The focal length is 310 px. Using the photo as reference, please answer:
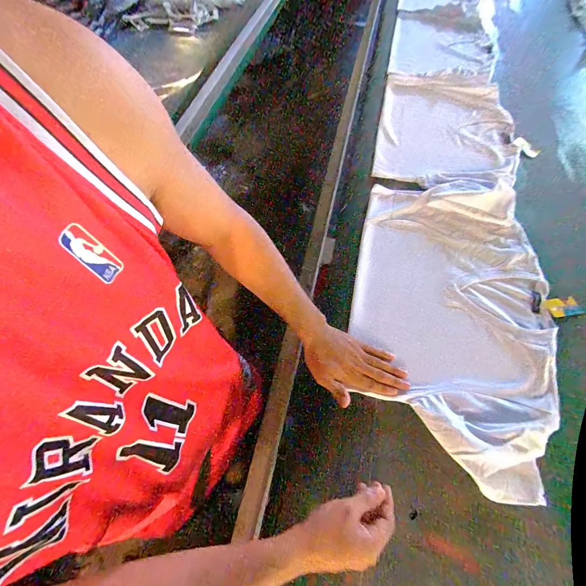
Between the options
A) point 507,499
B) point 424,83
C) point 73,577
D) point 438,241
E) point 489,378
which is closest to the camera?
point 73,577

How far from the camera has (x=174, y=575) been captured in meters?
0.343

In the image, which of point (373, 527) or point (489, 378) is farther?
point (489, 378)

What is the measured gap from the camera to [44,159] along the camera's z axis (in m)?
0.172

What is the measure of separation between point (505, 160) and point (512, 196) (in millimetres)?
204

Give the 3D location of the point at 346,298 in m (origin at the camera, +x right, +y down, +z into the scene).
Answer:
(0.124, 0.013, 0.713)

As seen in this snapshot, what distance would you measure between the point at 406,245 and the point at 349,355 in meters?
0.315

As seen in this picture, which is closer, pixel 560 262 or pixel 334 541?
pixel 334 541

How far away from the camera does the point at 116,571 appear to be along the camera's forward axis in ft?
1.091

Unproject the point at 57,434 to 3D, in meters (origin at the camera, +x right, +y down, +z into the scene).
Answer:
(-0.168, 0.102, 0.221)

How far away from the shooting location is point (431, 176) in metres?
0.799

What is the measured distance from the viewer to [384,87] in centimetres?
101.3

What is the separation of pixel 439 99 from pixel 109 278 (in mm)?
1174

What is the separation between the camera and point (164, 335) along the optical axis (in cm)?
28.7

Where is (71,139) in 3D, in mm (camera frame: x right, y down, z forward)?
(-131, -91, 183)

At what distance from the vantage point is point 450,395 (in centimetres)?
52.7

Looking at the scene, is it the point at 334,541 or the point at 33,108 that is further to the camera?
the point at 334,541

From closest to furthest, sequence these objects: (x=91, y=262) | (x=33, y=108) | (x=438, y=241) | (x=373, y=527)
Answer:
1. (x=33, y=108)
2. (x=91, y=262)
3. (x=373, y=527)
4. (x=438, y=241)

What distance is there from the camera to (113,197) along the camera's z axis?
21.2cm

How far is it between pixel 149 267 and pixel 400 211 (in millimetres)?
651

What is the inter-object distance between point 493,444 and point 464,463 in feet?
0.175

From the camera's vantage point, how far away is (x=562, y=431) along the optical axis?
53.9cm

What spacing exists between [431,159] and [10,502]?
0.979 metres
